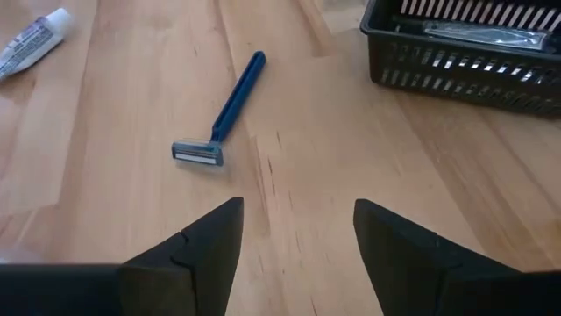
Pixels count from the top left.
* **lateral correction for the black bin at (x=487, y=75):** right
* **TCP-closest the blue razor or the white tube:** the blue razor
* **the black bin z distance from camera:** 6.7 in
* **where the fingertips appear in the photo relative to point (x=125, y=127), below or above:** below
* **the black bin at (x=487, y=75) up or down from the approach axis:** up
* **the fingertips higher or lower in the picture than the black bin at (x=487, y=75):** lower
